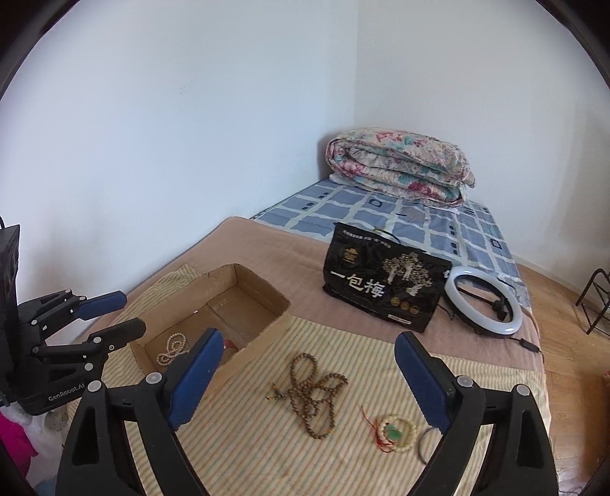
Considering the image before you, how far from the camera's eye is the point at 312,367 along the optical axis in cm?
35.2

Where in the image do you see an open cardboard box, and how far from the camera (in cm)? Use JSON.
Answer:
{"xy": [267, 294], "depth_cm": 42.6}

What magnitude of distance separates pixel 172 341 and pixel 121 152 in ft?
1.332

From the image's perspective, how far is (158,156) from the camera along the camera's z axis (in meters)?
0.428

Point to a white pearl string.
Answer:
(172, 349)

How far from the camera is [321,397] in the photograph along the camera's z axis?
0.308m

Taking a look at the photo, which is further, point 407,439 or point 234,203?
point 234,203

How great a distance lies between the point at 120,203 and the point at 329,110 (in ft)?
3.544

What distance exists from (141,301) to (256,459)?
1.319 feet

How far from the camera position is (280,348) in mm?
379

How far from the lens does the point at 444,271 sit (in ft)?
1.170

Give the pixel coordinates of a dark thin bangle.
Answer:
[427, 445]

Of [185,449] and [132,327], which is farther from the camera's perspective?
[185,449]

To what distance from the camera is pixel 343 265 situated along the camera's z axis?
0.454m

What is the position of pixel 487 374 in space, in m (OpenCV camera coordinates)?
(0.340, 0.205, 0.309)

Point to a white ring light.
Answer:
(482, 305)

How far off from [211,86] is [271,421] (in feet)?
2.450

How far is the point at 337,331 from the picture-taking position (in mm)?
409

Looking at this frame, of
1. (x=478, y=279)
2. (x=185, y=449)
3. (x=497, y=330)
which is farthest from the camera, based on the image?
(x=478, y=279)

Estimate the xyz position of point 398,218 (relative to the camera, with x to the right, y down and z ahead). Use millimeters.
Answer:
(361, -183, 862)

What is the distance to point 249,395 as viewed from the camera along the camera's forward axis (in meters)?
0.305

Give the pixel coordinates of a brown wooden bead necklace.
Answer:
(311, 393)
